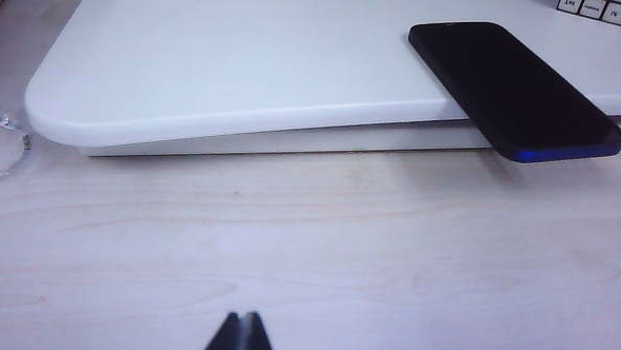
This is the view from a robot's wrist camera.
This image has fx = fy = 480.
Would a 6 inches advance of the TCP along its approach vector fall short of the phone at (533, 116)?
Yep.
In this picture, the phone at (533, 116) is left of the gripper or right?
Right.
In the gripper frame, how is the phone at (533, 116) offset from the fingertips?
Right 6.1 inches / down 2.1 inches / forward 7.9 inches.
